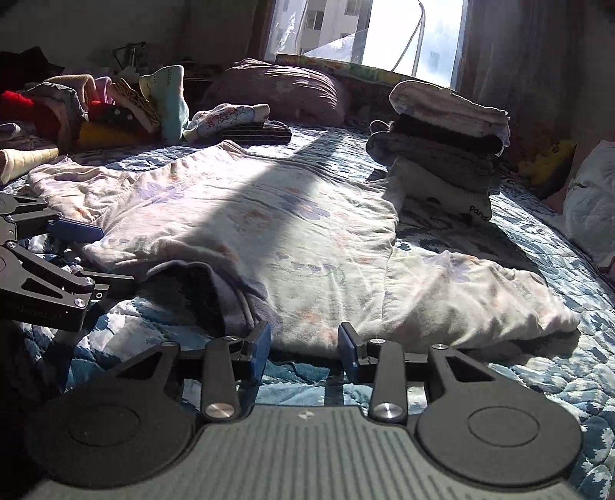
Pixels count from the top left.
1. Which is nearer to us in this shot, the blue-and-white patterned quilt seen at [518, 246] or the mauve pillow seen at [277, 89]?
blue-and-white patterned quilt
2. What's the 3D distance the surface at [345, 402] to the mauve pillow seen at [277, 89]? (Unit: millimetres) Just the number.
1386
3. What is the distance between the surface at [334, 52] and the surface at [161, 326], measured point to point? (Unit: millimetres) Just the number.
1966
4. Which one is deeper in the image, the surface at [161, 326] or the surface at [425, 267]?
surface at [425, 267]
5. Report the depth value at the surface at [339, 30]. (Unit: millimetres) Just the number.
1442
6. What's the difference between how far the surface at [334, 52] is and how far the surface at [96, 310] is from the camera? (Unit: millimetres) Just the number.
1354
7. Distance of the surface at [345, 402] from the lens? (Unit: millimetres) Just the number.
136
